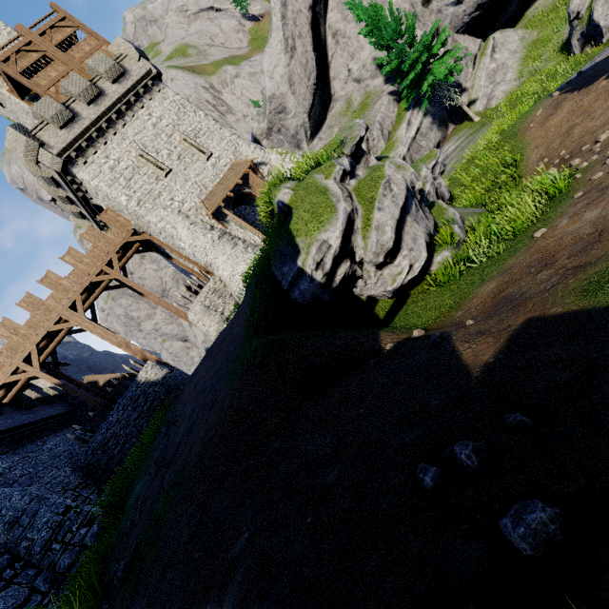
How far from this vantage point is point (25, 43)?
68.6ft

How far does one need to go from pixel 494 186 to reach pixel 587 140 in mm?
4404

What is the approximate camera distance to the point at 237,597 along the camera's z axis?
309cm

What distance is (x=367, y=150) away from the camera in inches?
1078

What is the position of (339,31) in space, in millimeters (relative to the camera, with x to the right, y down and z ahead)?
(3288, -25810, 28828)

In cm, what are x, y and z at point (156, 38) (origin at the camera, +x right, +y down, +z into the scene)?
(-3149, -5661, 6481)

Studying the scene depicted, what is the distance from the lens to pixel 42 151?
19312 millimetres

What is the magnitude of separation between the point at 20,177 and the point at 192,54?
47328 millimetres

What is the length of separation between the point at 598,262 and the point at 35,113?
2881cm

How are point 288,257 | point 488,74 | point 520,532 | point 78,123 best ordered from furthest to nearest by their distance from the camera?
point 488,74
point 78,123
point 288,257
point 520,532

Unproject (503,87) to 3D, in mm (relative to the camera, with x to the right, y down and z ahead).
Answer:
(17267, -18833, 26375)

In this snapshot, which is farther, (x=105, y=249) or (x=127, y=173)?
(x=105, y=249)

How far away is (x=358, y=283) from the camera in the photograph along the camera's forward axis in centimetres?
974

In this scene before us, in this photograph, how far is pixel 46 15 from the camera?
2183 centimetres

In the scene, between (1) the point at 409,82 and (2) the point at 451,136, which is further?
(2) the point at 451,136

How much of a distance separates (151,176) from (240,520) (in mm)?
23294

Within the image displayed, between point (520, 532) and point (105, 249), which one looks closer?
point (520, 532)

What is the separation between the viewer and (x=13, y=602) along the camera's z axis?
9.52m

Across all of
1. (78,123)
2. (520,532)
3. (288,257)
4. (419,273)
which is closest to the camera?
(520,532)

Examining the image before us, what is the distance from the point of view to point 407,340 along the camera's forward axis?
23.6ft

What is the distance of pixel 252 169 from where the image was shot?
78.8ft

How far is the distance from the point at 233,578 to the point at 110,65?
96.9 feet

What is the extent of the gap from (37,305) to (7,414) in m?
7.12
